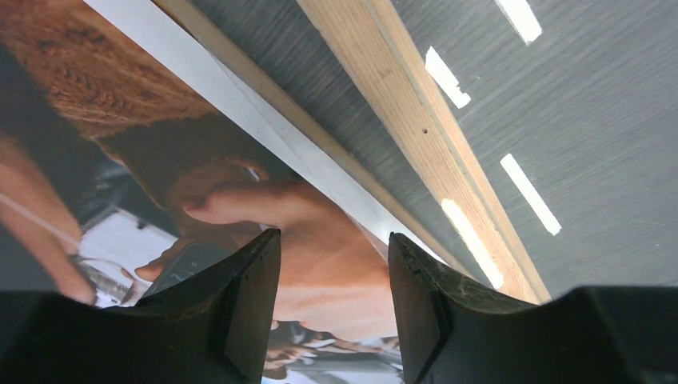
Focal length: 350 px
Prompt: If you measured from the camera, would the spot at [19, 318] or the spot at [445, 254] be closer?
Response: the spot at [19, 318]

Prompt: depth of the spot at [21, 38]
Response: approx. 0.119 metres

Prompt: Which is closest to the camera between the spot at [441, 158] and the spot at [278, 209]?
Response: the spot at [441, 158]

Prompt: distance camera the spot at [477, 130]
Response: approx. 0.136 metres

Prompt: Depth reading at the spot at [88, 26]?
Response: approx. 0.115 metres

